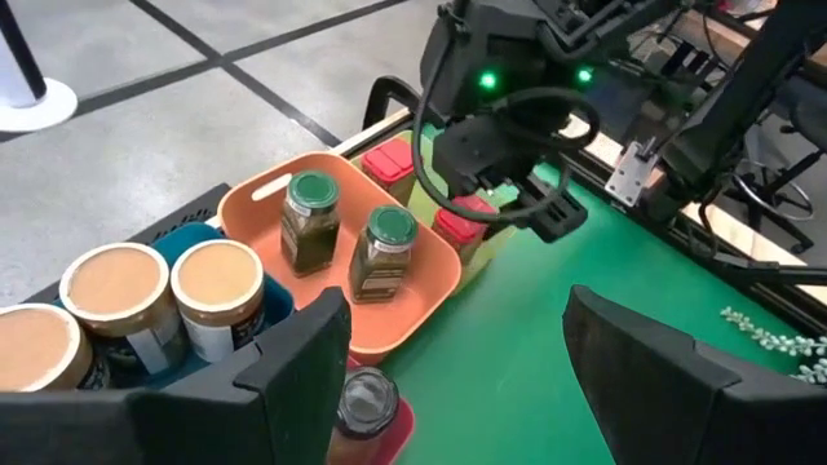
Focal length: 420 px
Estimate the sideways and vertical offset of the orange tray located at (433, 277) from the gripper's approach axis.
The gripper should go 0.2 in to the right and 5.1 in down.
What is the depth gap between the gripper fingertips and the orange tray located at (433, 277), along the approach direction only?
Looks like 11.5 in.
